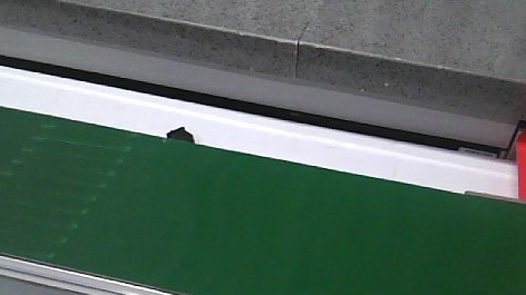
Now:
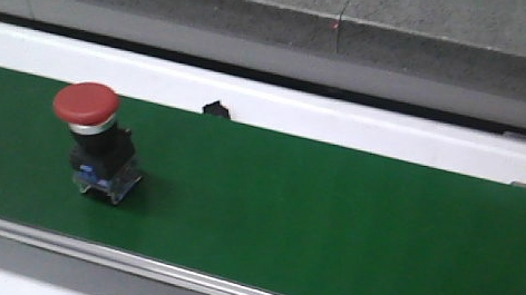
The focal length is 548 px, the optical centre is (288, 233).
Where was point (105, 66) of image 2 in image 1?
[69, 97]
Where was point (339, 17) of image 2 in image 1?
[297, 42]
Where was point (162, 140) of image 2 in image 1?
[125, 165]
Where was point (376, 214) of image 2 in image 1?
[337, 227]
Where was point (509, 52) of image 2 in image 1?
[458, 71]
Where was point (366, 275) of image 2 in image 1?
[329, 286]
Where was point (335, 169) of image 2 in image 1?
[297, 186]
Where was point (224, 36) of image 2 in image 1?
[186, 64]
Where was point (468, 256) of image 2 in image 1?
[427, 263]
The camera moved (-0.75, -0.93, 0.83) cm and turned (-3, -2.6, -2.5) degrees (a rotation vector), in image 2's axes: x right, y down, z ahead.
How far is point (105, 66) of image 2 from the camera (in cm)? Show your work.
Match in image 1: (69, 97)
Lens distortion: small
Without the rotation = (69, 97) rotated by (3, 2.6, 2.5) degrees = (101, 60)
Shift in y = 60 - 66 = -6 px, too small to triangulate
Estimated depth ≈ 60.3 cm
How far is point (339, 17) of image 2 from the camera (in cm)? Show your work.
Match in image 1: (297, 42)
Lens distortion: small
Without the rotation = (297, 42) rotated by (3, 2.6, 2.5) degrees = (331, 10)
Shift in x = 331 - 339 = -8 px, too small to triangulate
Estimated depth ≈ 50.5 cm
